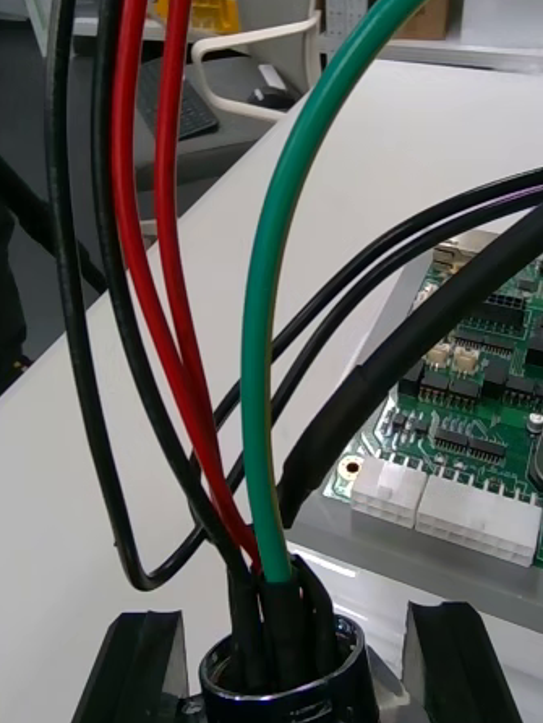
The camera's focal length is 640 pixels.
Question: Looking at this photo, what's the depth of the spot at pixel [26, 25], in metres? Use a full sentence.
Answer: The spot at pixel [26, 25] is at a depth of 3.105 m.

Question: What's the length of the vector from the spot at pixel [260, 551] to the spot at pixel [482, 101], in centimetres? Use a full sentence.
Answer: The actual distance between the spot at pixel [260, 551] and the spot at pixel [482, 101] is close to 74.4 cm.

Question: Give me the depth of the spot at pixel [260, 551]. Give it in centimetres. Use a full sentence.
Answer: The spot at pixel [260, 551] is at a depth of 9.5 cm.

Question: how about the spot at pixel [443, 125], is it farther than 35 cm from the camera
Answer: yes

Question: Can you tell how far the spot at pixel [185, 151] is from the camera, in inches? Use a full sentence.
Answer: In camera coordinates, the spot at pixel [185, 151] has a depth of 48.7 in.

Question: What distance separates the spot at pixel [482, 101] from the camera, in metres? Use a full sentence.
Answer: In camera coordinates, the spot at pixel [482, 101] has a depth of 0.714 m.

